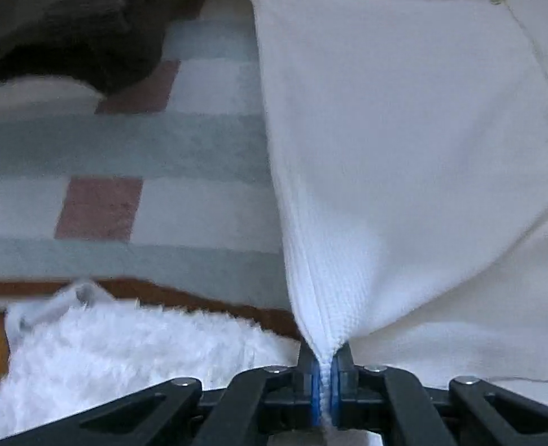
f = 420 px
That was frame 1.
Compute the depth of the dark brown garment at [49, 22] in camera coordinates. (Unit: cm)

27.7cm

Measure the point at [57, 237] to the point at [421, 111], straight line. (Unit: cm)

31.2cm

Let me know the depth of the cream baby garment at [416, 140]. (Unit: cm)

31.2cm

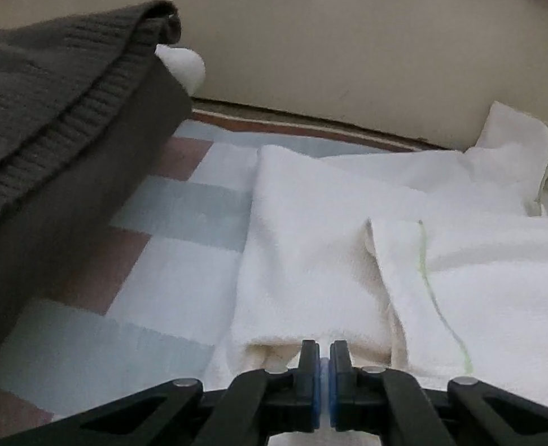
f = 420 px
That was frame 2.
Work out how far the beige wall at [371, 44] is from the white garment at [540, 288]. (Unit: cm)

25.7cm

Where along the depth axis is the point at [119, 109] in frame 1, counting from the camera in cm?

36.5cm

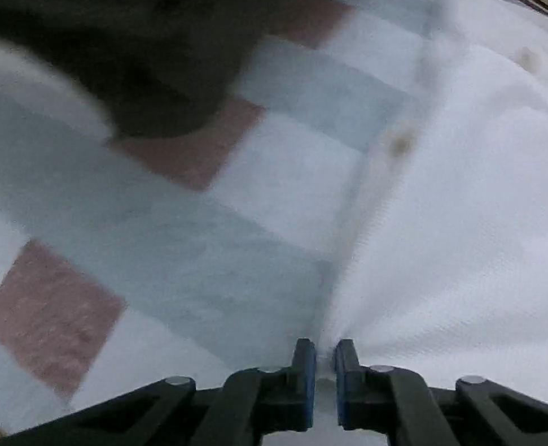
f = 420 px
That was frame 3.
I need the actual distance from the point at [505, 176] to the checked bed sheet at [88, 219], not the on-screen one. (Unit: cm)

24.1cm

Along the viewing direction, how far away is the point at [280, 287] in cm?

21.4cm

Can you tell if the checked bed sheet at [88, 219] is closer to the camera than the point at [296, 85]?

yes

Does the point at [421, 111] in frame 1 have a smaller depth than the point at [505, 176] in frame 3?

no

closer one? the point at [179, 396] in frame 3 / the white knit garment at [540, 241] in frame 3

the point at [179, 396] in frame 3

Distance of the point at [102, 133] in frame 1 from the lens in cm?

35.5cm

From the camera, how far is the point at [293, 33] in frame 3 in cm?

29.6cm

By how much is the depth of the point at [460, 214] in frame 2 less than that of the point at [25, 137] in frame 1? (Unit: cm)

7.0cm

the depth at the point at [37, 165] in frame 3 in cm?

23.3cm

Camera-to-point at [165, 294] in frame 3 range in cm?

20.8cm

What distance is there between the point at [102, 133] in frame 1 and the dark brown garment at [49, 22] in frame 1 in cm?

11.4cm

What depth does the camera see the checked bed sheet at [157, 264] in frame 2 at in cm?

27.1cm

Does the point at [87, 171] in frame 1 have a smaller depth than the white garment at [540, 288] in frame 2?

no

